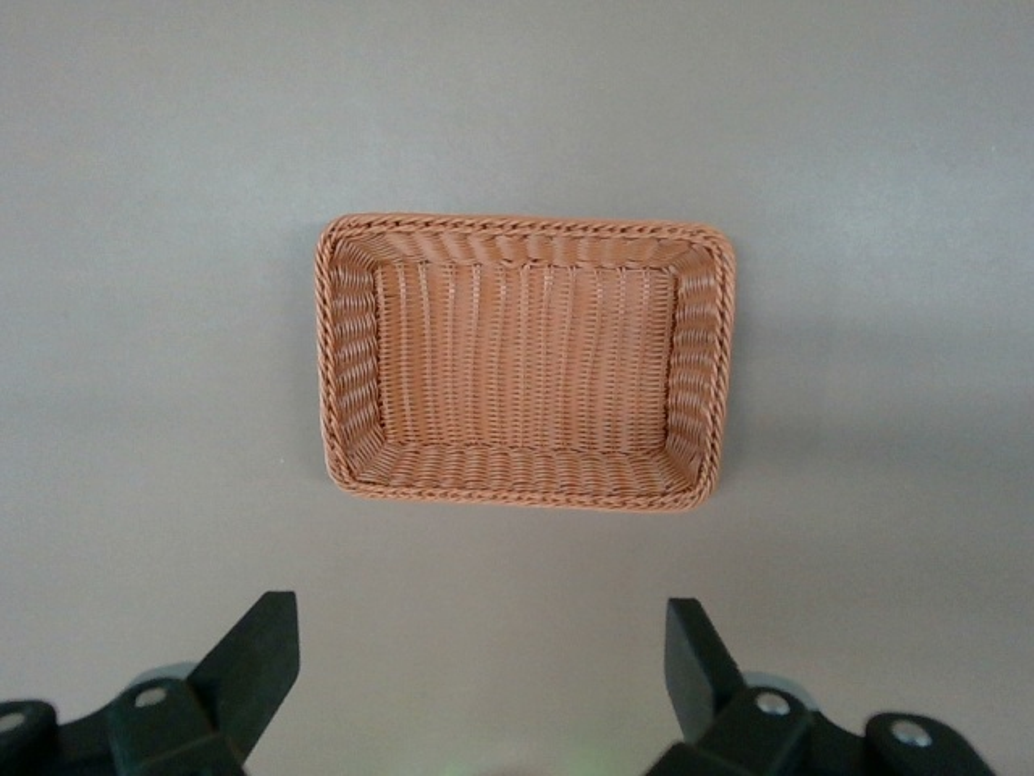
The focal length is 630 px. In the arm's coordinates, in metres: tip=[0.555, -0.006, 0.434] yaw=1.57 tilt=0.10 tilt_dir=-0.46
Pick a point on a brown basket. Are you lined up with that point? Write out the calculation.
Brown basket: at (511, 359)
Spot straight below the gripper: (531, 380)
Offset right in the image ≈ -0.018 m
Offset up in the image ≈ 0.020 m
Image right, in the arm's axes = (cos(yaw), sin(yaw)) = (cos(1.57), sin(1.57)) = (0.001, 1.000)
Image up, in the arm's axes = (-sin(yaw), cos(yaw)) = (-1.000, 0.001)
Move = offset right × image right + offset up × image up = -0.018 × (0.001, 1.000) + 0.020 × (-1.000, 0.001) = (-0.020, -0.018) m
Goal = tip + move = (0.555, -0.006) + (-0.020, -0.018) = (0.535, -0.024) m
Length of the move = √((-0.020)² + (-0.018)²) = 0.027 m
Lined up (within 0.02 m)? 0.027 ≥ 0.02, so no
